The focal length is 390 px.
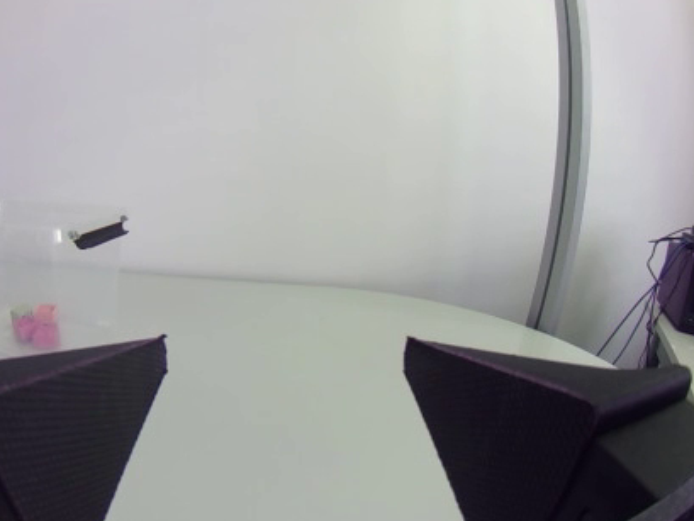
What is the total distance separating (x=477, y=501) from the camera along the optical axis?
6.8 cm

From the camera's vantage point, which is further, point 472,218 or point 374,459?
point 472,218

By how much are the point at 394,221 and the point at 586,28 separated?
23.11 inches

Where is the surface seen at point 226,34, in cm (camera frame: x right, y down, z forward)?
(-23.1, -46.2, 66.2)

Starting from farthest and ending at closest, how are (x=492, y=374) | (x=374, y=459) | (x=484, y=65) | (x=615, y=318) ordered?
(x=615, y=318) > (x=484, y=65) > (x=374, y=459) > (x=492, y=374)

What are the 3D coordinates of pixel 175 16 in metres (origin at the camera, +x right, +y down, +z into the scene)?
(-0.338, -0.511, 0.626)

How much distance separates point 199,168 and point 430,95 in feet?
1.699

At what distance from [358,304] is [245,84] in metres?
0.492

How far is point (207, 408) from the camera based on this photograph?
0.361 m

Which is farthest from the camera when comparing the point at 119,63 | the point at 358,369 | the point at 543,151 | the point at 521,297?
the point at 521,297

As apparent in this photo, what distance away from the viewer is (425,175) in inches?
32.45

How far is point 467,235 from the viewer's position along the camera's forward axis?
0.882 metres

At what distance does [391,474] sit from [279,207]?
588 millimetres

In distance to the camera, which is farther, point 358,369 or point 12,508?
point 358,369

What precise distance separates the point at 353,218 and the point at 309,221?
94mm

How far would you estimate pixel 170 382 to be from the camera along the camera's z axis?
388 mm

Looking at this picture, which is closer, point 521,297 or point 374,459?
point 374,459

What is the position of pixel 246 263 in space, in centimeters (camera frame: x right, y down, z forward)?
(-21.0, 0.8, 79.5)

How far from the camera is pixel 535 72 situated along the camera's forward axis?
81.5cm

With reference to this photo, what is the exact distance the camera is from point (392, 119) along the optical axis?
0.778m

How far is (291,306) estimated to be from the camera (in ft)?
2.216

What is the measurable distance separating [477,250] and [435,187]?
0.628 ft

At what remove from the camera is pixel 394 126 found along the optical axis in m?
0.782
